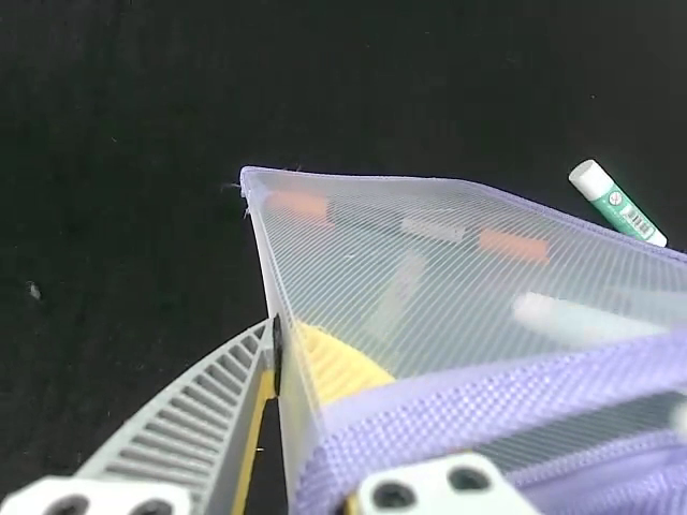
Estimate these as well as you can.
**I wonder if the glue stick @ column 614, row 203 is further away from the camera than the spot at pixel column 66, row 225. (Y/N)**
Y

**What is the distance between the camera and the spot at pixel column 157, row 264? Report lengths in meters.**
0.287 m

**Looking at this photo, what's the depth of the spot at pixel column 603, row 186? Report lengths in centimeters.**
33.9 cm

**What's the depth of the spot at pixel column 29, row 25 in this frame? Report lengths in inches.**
10.5 in

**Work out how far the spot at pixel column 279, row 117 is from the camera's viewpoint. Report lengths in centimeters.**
30.4 cm

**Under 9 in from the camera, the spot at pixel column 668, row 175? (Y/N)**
N

